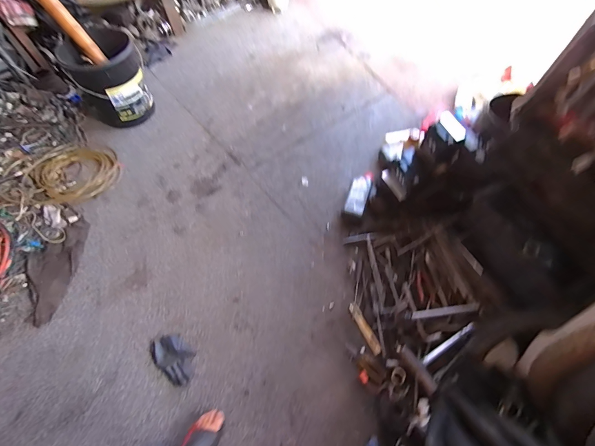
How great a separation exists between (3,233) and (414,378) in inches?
60.17

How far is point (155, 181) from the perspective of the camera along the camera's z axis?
1.36 m

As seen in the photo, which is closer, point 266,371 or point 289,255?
point 266,371

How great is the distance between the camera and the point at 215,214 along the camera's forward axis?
128.0cm

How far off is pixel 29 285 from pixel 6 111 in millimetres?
925

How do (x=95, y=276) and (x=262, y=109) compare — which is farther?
(x=262, y=109)

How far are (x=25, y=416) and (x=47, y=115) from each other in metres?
1.31

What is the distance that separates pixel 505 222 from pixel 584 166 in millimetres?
307

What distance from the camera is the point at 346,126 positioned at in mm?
1583

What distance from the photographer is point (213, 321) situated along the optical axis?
108.0 cm

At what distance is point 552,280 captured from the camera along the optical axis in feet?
2.98

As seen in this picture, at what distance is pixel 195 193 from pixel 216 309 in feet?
1.73

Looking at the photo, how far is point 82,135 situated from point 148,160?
0.35m

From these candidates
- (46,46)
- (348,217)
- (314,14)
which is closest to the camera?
(348,217)

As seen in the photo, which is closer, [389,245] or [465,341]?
[465,341]

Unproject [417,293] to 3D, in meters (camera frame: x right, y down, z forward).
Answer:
(0.419, 0.247, 1.071)

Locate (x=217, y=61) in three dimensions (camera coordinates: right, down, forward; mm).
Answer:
(-481, -970, 1841)

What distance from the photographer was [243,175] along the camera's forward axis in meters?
1.41

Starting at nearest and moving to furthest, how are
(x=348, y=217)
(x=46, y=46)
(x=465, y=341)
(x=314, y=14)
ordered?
(x=465, y=341) < (x=348, y=217) < (x=46, y=46) < (x=314, y=14)

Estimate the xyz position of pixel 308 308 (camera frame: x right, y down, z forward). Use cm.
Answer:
(4.0, 30.3, 108.9)

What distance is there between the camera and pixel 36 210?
3.984 feet

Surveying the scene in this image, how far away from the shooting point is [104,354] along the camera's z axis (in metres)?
1.01

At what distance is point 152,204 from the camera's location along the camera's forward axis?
130.1 centimetres
